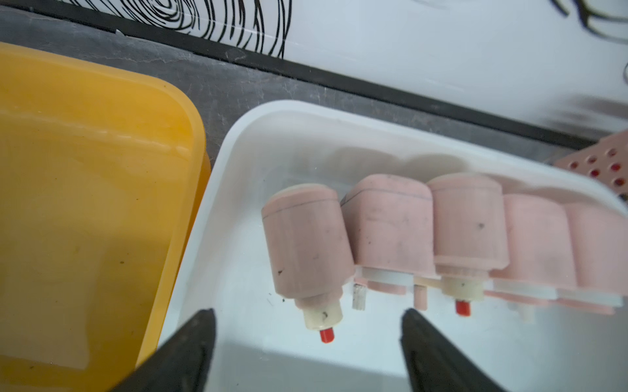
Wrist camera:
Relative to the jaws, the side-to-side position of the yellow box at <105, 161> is 19.1 centimetres left.
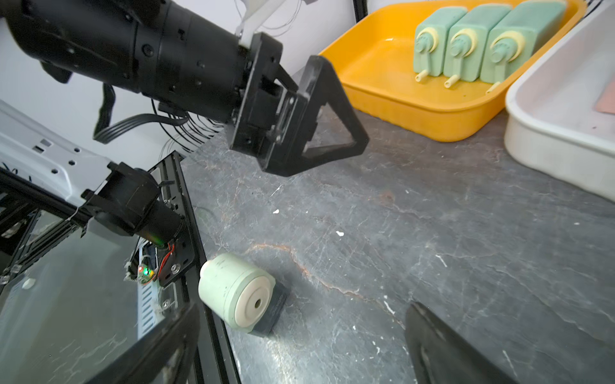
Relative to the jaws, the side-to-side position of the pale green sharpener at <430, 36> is 20.5 centimetres right.
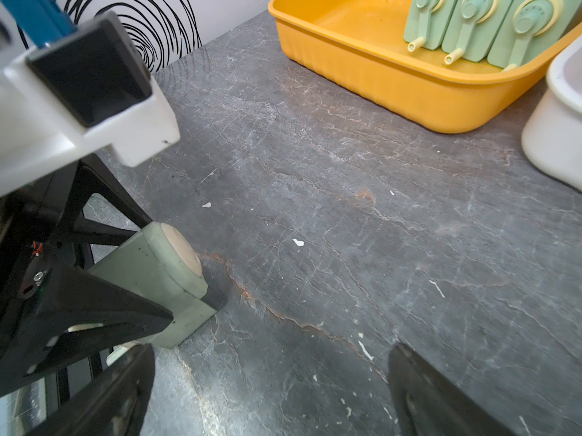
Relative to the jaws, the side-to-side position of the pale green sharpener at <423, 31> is 19.9 centimetres right.
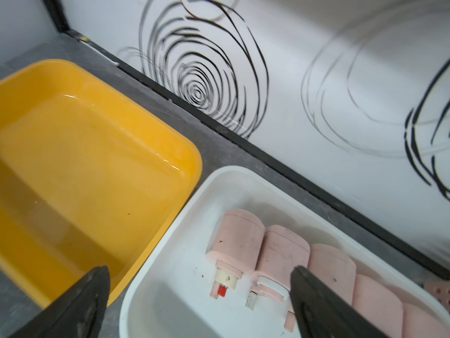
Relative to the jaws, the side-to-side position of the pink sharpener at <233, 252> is 3.8 centimetres right.
